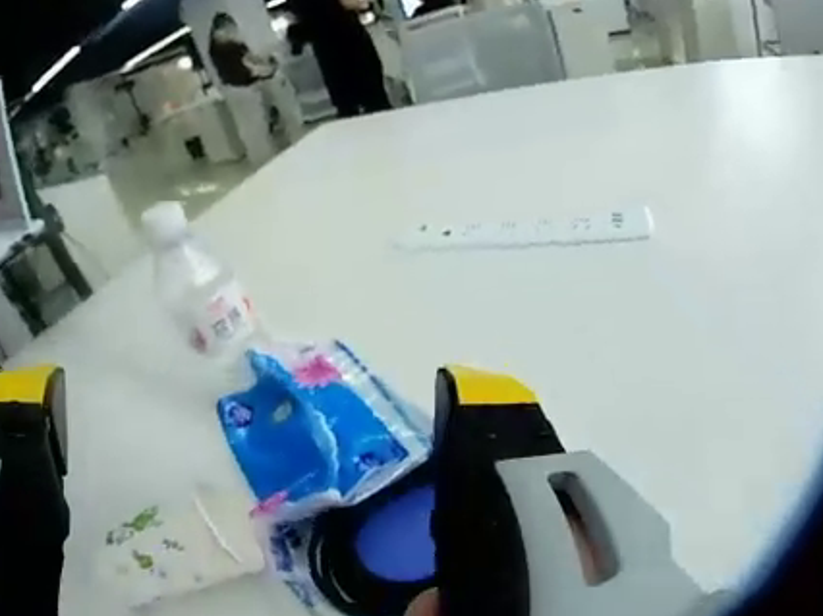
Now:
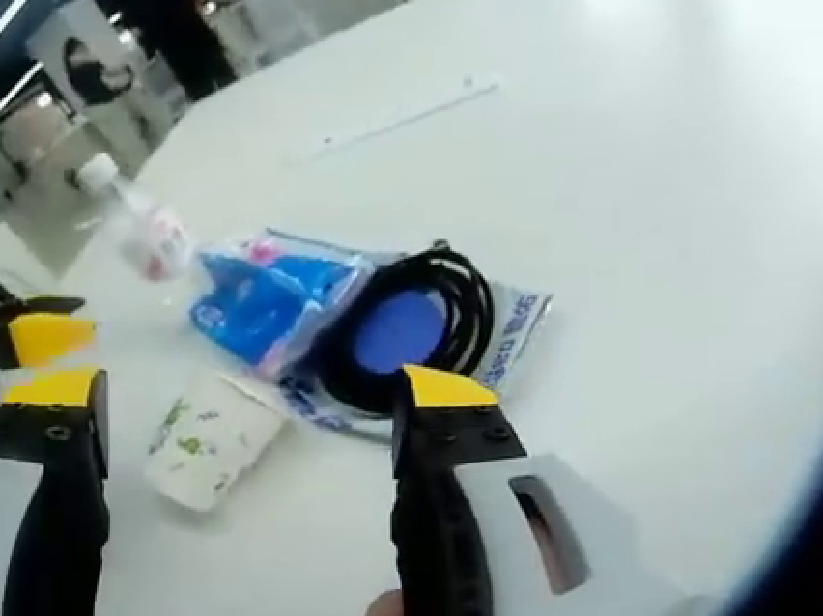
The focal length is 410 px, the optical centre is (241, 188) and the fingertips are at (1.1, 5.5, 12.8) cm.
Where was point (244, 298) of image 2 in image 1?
[276, 421]
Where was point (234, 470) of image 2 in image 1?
[181, 592]
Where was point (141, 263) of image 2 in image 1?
[187, 330]
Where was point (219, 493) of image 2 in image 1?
[155, 603]
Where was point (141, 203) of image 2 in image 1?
[204, 270]
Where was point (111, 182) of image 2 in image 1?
[174, 238]
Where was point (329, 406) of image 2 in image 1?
[305, 572]
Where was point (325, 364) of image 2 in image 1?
[325, 539]
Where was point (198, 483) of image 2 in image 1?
[138, 592]
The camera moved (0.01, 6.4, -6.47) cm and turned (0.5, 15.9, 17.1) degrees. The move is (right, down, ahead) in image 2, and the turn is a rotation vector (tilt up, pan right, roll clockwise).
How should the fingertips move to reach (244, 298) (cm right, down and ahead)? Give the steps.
Match in image 1: (276, 421)
Lens distortion: too large to triangulate
Estimated depth ≈ 29.5 cm
Right of the camera ≈ 0.2 cm
Down from the camera ≈ 8.1 cm
Offset = (right, down, depth) - fingertips = (0.2, 8.1, 29.5) - (1.1, 5.5, 12.8) = (-0.9, 2.6, 16.7) cm
Is that point where the fingertips would close? no
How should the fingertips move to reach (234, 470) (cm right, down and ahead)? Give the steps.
Match in image 1: (181, 592)
Lens distortion: too large to triangulate
Estimated depth ≈ 19.3 cm
Right of the camera ≈ -0.4 cm
Down from the camera ≈ 16.1 cm
Offset = (right, down, depth) - fingertips = (-0.4, 16.1, 19.3) - (1.1, 5.5, 12.8) = (-1.5, 10.6, 6.5) cm
Is that point where the fingertips would close? no
